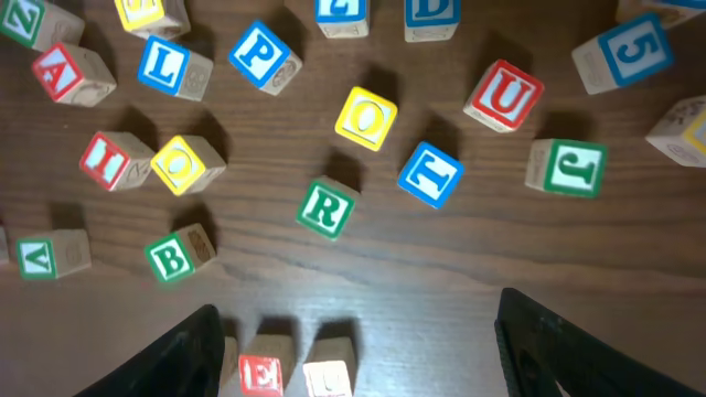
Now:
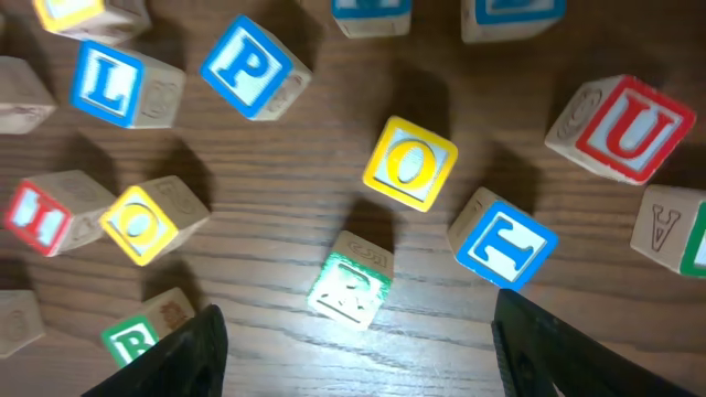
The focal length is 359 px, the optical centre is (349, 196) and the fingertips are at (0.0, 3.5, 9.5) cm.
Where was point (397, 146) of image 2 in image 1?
[357, 105]
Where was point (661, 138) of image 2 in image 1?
[524, 99]
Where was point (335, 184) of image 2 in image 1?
[318, 142]
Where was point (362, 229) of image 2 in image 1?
[337, 176]
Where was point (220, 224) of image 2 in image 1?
[233, 173]
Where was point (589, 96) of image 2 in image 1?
[484, 75]
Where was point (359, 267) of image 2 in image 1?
[332, 192]
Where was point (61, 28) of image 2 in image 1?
[133, 27]
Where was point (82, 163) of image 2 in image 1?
[132, 128]
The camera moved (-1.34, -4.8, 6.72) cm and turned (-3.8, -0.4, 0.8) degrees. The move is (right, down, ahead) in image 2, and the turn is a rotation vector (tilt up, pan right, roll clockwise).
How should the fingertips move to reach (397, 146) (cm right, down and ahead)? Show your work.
In image 1: (357, 105)
Lens distortion: small
Corrected for the turn = (357, 105) rotated by (3.8, 0.4, -0.8) degrees = (358, 79)
Disparity in y = 79 - 146 = -67 px
Pixels from centre = 79 - 196 = -117 px
Depth = (focal length * move down - pixels from centre * move ahead) / disparity = (359 * (-4.8) - (-117) * 6.72) / (-67) = (-1723.2 - (-786.24)) / (-67) = -936.96 / (-67) = 14.0 cm
Right of the camera = (x - centre x) * depth / focal length = (397 - 349) * 14.0 / 359 = 1.9 cm
Down from the camera = (y - centre y) * depth / focal length = (146 - 196) * 14.0 / 359 = -1.9 cm
Offset = (right, down, depth) - fingertips = (1.9, -1.9, 14.0) - (0.0, 3.5, 9.5) = (1.9, -5.4, 4.5) cm
Would the fingertips close on that exact spot? no
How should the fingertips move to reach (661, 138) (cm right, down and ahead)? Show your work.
In image 1: (524, 99)
Lens distortion: small
Corrected for the turn = (524, 99) rotated by (3.8, 0.4, -0.8) degrees = (529, 70)
Disparity in x = 529 - 661 = -132 px
Pixels from centre = 529 - 349 = 180 px
Depth = (focal length * move right - pixels from centre * move ahead) / disparity = (359 * (-1.34) - 180 * 6.72) / (-132) = (-481.06 - 1209.6) / (-132) = -1690.66 / (-132) = 12.8 cm
Right of the camera ~ 11.3 cm
Down from the camera ~ -2.1 cm
Offset = (right, down, depth) - fingertips = (11.3, -2.1, 12.8) - (0.0, 3.5, 9.5) = (11.3, -5.6, 3.3) cm
Would the fingertips close on that exact spot? no
